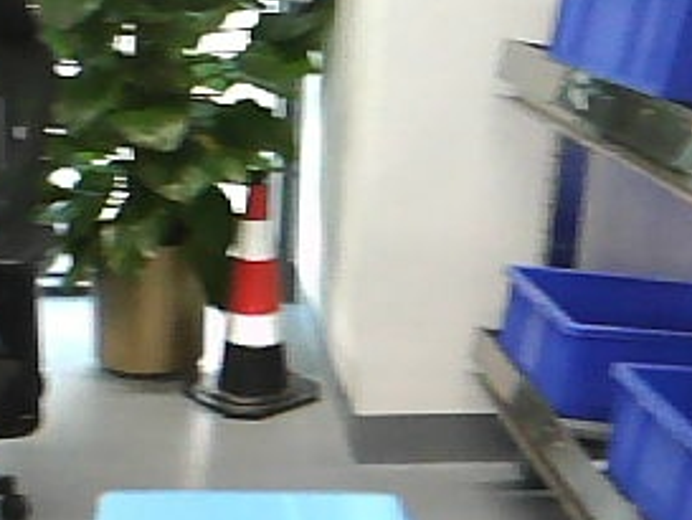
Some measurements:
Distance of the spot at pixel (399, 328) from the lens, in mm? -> 2441 mm
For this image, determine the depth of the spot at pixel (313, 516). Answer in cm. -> 11.0 cm
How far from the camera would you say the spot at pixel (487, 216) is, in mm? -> 2376 mm
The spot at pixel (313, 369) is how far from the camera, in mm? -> 2896 mm
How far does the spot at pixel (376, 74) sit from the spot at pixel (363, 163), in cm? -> 17.2 cm
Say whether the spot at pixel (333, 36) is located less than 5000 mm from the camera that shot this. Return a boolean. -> True
